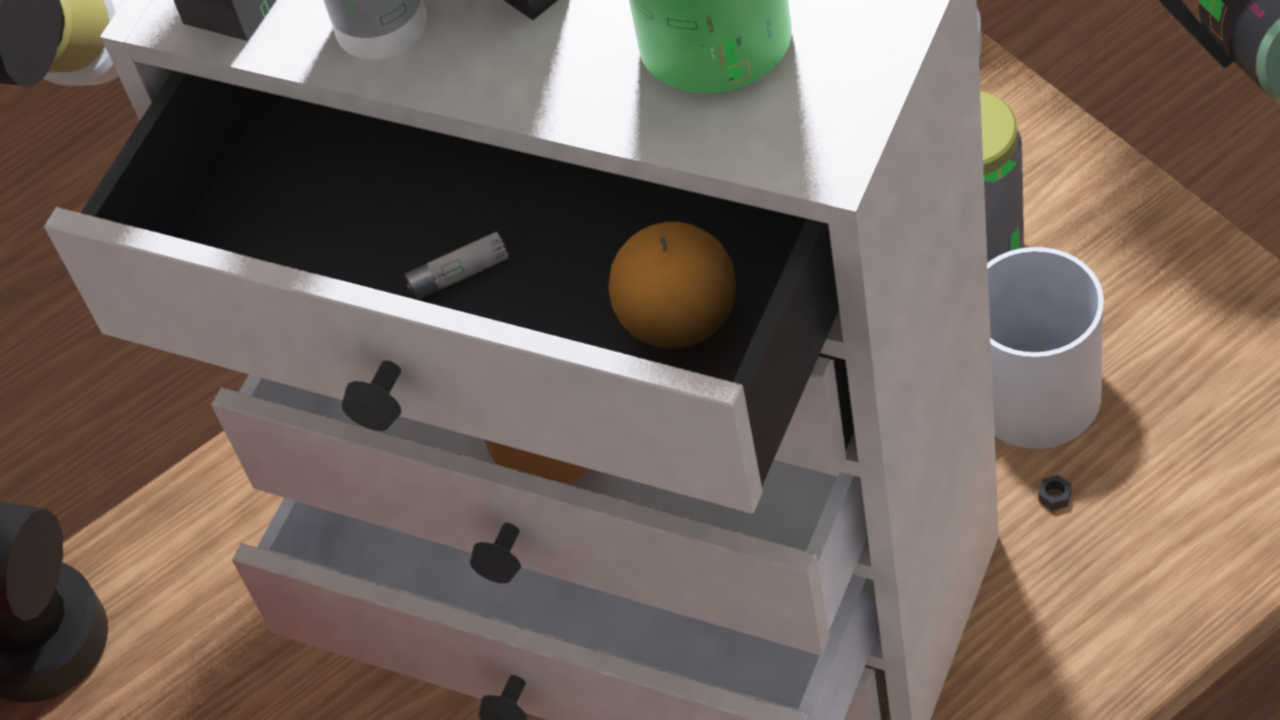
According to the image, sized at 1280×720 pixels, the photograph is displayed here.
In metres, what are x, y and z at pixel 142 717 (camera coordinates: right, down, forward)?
(-0.323, 0.232, 1.603)

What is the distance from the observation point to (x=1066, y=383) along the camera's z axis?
1.57m

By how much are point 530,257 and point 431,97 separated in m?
0.11

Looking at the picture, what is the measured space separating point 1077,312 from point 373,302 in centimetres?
65.6

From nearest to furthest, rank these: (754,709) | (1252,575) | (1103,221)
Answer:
(754,709) → (1252,575) → (1103,221)

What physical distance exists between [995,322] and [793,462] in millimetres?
425

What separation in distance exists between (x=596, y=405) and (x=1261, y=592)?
2.042ft

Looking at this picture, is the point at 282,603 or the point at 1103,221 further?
the point at 1103,221

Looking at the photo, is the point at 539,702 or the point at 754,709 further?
the point at 539,702

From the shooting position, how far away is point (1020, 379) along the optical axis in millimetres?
1563

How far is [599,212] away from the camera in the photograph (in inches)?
48.24

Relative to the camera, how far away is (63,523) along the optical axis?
2686 millimetres

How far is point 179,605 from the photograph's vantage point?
1.65 m

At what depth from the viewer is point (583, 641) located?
1.45 m

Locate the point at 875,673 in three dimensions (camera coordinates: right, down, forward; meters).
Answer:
(0.138, 0.184, 1.450)

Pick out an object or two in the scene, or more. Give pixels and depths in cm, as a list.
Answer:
- battery (456, 266): 120.2 cm
- nut (1055, 484): 160.1 cm

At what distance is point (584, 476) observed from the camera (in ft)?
4.56

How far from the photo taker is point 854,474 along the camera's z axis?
1.26 meters
